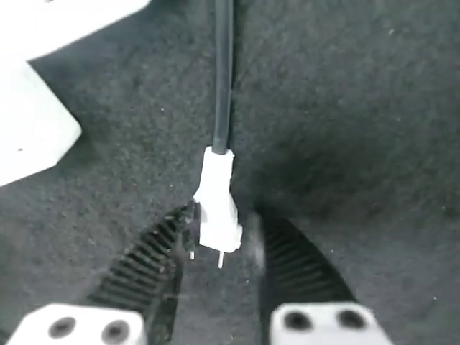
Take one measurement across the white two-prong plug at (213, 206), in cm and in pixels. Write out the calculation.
True size ≈ 1.3 cm
Endpoints: (200, 208), (234, 205)
Size in the image = √((234 − 200)² + (208 − 205)²) = 34 px
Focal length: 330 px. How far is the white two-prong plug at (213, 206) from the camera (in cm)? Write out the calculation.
Distance = focal length × true size ÷ size in the image = 330 × 1.3 ÷ 34 = 12.6 cm
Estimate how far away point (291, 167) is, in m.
0.114
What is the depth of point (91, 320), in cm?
7.5
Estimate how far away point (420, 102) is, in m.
0.095
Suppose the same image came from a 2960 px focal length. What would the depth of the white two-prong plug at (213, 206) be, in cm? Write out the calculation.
Distance = focal length × true size ÷ size in the image = 2960 × 1.3 ÷ 34 = 113.2 cm
